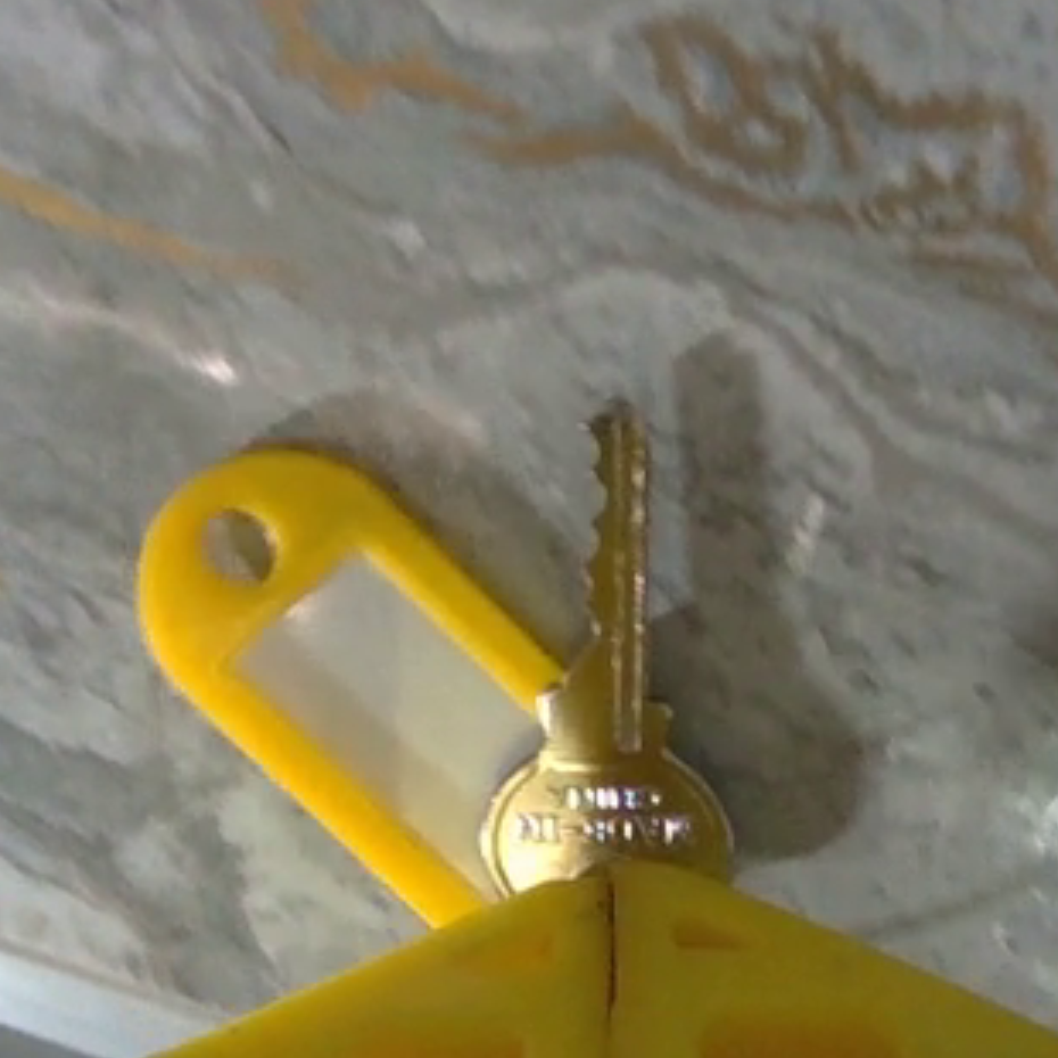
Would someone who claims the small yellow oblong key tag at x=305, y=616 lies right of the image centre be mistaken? yes
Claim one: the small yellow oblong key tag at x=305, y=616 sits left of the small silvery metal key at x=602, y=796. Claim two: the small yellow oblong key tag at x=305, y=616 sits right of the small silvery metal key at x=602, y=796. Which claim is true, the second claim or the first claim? the first claim
